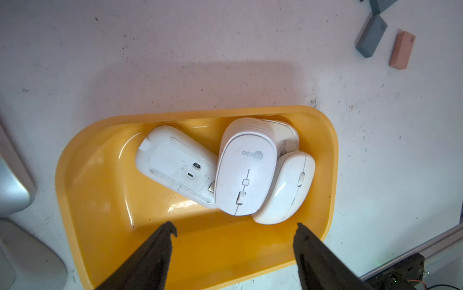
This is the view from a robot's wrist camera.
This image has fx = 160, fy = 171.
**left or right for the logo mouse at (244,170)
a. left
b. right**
b. right

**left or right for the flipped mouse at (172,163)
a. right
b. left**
b. left

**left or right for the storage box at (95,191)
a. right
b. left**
b. left

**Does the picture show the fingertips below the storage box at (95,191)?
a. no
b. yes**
b. yes

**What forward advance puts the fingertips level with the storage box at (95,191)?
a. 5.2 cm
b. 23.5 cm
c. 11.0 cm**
a. 5.2 cm

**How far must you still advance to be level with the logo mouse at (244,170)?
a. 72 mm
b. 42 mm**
a. 72 mm

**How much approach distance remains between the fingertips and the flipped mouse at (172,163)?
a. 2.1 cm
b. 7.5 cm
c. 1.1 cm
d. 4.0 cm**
b. 7.5 cm

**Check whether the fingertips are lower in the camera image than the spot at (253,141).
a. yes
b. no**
a. yes

